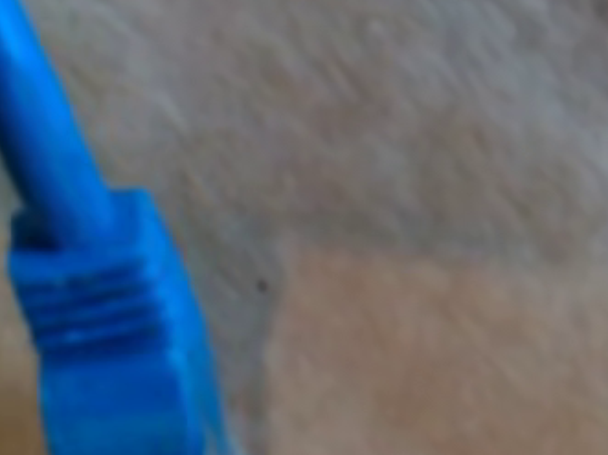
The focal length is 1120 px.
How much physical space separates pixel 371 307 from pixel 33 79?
0.04m

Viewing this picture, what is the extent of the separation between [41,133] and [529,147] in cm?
4.7

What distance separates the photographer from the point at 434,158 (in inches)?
4.23

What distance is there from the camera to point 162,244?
0.09 m

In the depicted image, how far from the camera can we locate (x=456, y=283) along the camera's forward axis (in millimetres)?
112

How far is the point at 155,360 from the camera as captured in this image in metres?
0.09

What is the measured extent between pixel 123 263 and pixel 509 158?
0.04 meters

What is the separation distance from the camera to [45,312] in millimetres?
90

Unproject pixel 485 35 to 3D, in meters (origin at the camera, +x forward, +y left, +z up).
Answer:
(0.103, -0.017, 0.018)

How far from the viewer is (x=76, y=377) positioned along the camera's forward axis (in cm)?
9.2

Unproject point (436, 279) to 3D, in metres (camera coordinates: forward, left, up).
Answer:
(0.112, -0.013, -0.005)

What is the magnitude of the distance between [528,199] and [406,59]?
1.8 cm

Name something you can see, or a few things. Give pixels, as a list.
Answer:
- cable (54,230)

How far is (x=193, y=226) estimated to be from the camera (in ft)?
0.36

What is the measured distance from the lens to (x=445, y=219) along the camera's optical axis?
0.11 meters
